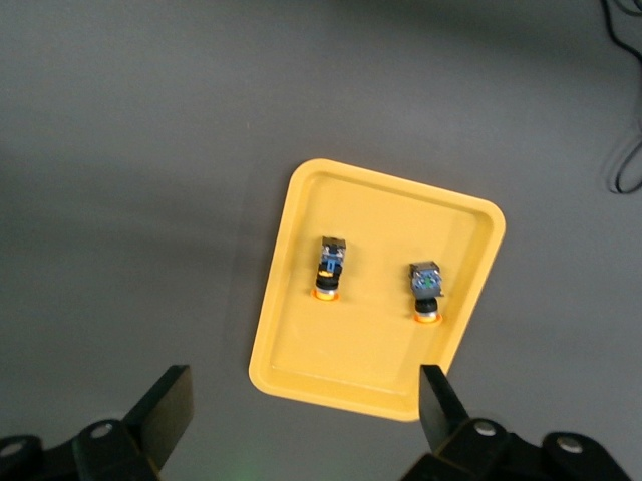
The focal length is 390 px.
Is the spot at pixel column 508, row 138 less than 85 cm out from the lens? yes
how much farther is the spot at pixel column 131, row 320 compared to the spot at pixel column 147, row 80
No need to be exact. around 9 cm
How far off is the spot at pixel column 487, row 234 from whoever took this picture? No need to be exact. around 47 cm
